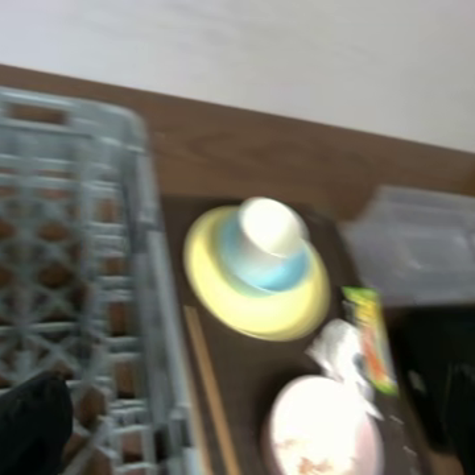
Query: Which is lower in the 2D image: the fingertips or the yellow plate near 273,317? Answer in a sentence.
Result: The fingertips are lower in the 2D image.
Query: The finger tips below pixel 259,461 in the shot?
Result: No.
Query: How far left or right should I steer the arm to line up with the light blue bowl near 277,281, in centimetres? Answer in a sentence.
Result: Lining my fingers up with the light blue bowl near 277,281 takes a sideways move of 2.9 cm right.
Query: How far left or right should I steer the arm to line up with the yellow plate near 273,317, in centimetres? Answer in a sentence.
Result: Lining my fingers up with the yellow plate near 273,317 takes a sideways move of 2.5 cm right.
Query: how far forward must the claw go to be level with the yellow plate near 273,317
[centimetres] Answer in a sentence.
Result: Projected onto the approach axis, the distance from the fingertips to the yellow plate near 273,317 comes to 34.8 cm.
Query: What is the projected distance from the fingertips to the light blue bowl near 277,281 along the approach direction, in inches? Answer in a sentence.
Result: The remaining forward travel before the fingers are even with the light blue bowl near 277,281 is 13.8 in.
